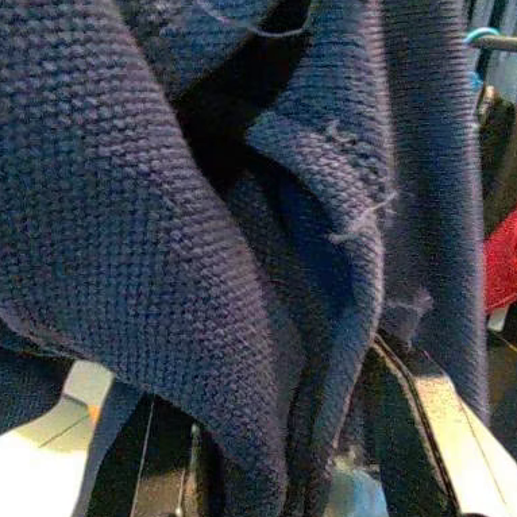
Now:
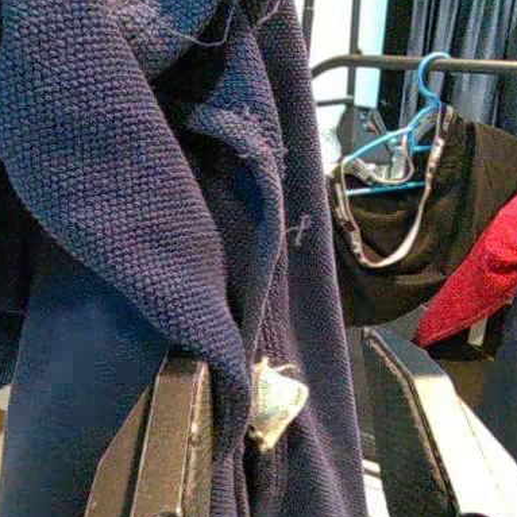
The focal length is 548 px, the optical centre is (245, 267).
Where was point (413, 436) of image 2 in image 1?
on the gripper
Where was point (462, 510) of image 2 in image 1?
on the gripper
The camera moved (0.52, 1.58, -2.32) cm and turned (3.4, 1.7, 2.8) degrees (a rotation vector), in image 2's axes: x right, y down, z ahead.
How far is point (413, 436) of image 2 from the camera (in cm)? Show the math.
Match in image 1: it moves with the camera, so can't triangulate
Depth by eye ~ 8.0 cm
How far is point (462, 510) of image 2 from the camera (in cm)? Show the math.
Match in image 1: it moves with the camera, so can't triangulate
Depth by eye ~ 6.7 cm
